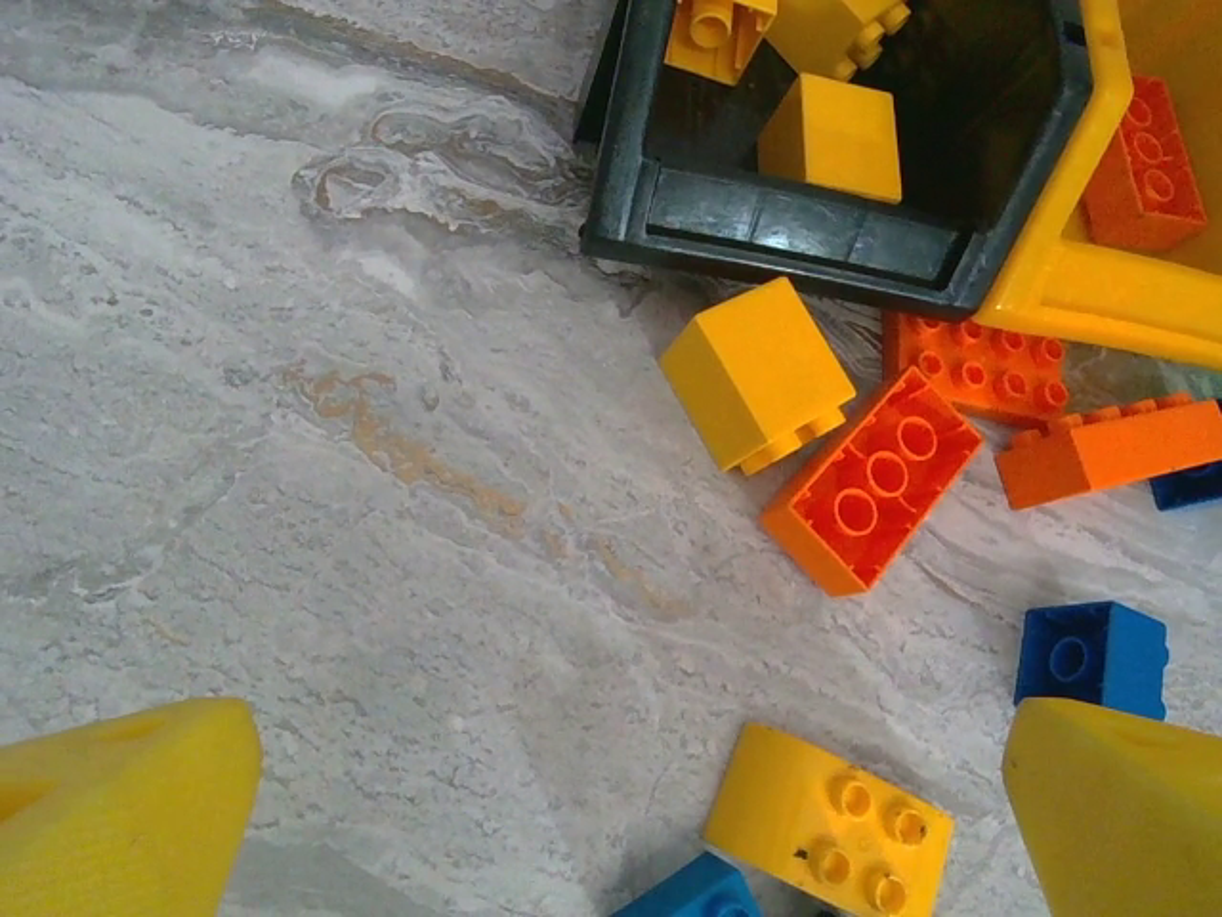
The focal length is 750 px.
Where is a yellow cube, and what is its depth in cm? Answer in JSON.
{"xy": [829, 138], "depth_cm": 22.0}
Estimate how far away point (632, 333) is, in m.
0.223
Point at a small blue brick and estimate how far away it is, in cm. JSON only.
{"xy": [1096, 650], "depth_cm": 20.7}
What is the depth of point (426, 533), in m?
0.192
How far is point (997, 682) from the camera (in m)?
0.225
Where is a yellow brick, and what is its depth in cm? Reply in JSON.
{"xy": [760, 386], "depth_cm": 19.4}
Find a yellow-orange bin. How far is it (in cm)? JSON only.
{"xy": [1066, 287], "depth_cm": 22.1}
